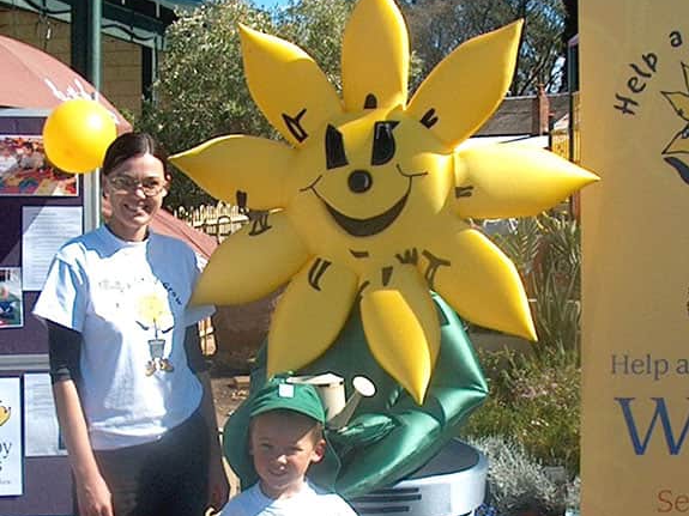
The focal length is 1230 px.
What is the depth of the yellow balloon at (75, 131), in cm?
403.5
